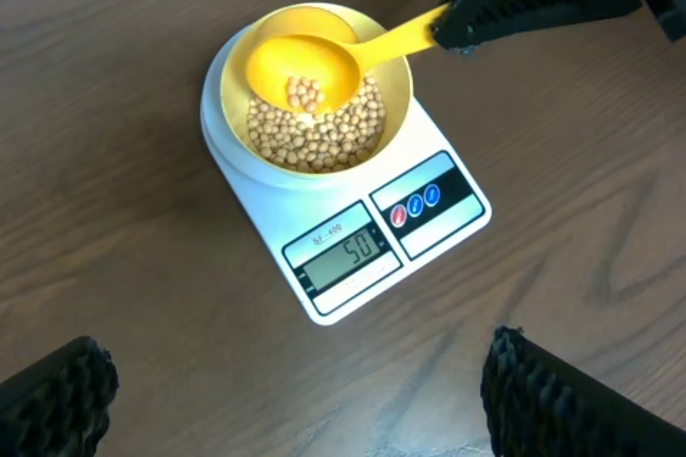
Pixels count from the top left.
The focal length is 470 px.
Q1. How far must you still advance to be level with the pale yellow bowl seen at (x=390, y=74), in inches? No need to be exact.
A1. about 10 in

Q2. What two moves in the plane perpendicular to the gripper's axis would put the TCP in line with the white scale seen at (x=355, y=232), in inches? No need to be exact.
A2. 2 in right; 4 in down

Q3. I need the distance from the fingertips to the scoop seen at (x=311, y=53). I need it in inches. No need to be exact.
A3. about 8 in

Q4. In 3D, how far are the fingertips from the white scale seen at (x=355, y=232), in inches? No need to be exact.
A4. about 9 in

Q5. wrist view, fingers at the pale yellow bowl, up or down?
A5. up

